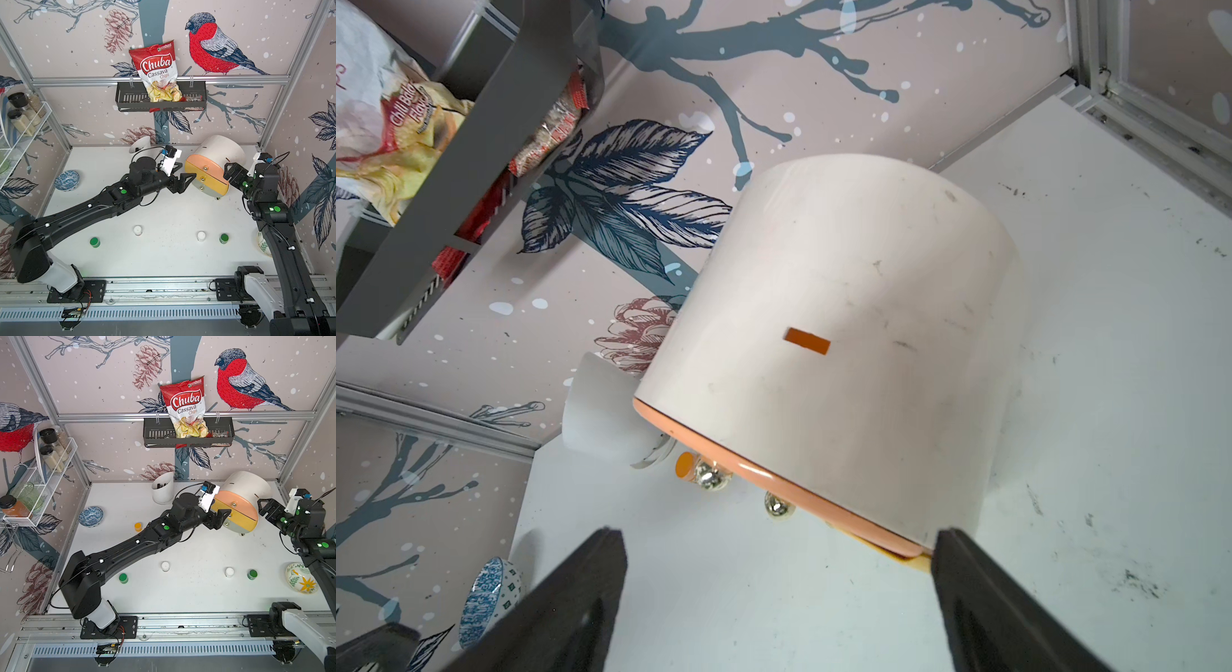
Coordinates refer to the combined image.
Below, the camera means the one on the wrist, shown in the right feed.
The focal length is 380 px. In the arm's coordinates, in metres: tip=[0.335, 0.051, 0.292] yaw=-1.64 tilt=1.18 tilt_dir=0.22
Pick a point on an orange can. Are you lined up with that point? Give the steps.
Orange can: pixel (683, 465)
Going straight down, the gripper lands at: (993, 598)
Gap right in the image: about -0.328 m
Gap up in the image: about 0.144 m
Image right, in the arm's axes = (cos(yaw), sin(yaw)) = (cos(-1.64), sin(-1.64)) = (-0.069, -0.998)
Image up, in the arm's axes = (-sin(yaw), cos(yaw)) = (0.998, -0.069)
Move = gap right * image right + gap up * image up = -0.328 * (-0.069, -0.998) + 0.144 * (0.998, -0.069) = (0.166, 0.317) m
Goal = tip + move = (0.335, 0.051) + (0.166, 0.317) = (0.501, 0.368) m
Length of the move = sqrt(0.166^2 + 0.317^2) = 0.358 m
Lined up (within 0.02 m)? 0.358 >= 0.02, so no
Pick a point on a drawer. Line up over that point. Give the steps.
Drawer: pixel (847, 262)
Going straight down, the gripper lands at: (993, 598)
Gap right in the image: about 0.014 m, after correcting for the viewing angle (in raw pixels, the point is left of the landing spot)
Gap up in the image: about 0.122 m
Image right, in the arm's axes = (cos(yaw), sin(yaw)) = (cos(-1.64), sin(-1.64)) = (-0.069, -0.998)
Image up, in the arm's axes = (-sin(yaw), cos(yaw)) = (0.998, -0.069)
Move = gap right * image right + gap up * image up = 0.014 * (-0.069, -0.998) + 0.122 * (0.998, -0.069) = (0.121, -0.022) m
Goal = tip + move = (0.335, 0.051) + (0.121, -0.022) = (0.456, 0.029) m
Length of the move = sqrt(0.121^2 + (-0.022)^2) = 0.123 m
Already lined up (within 0.02 m)? 0.123 >= 0.02, so no
